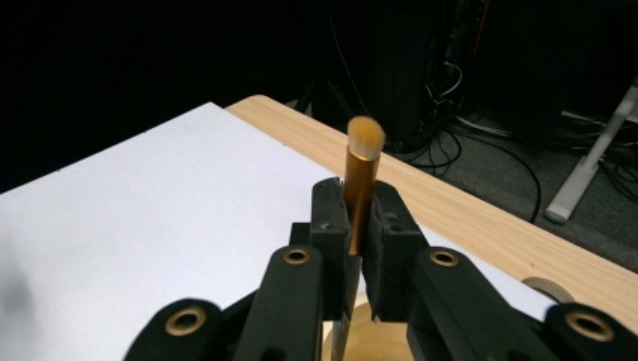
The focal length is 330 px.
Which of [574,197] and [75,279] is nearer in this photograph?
[75,279]

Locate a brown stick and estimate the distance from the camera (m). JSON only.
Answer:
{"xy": [361, 187], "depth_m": 0.089}

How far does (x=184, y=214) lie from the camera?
1.245 feet

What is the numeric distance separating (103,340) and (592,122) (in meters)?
1.934

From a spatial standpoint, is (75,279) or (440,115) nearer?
(75,279)

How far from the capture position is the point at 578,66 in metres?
1.087

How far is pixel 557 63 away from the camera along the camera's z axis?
3.811 feet

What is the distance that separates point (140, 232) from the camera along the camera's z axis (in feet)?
1.192

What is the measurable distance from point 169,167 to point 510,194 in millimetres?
1318

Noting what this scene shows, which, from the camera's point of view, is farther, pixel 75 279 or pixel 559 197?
pixel 559 197

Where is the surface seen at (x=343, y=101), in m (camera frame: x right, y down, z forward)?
(0.114, -0.354, 1.472)

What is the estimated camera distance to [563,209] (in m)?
1.179

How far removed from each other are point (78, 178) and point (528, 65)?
4.944ft

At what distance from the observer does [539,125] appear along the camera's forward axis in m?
1.316

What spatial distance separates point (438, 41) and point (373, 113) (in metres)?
0.399

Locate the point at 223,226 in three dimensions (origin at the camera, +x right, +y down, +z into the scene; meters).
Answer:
(-0.105, 0.051, 0.361)

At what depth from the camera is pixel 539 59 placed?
1.234 meters

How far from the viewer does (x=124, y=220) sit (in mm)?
378
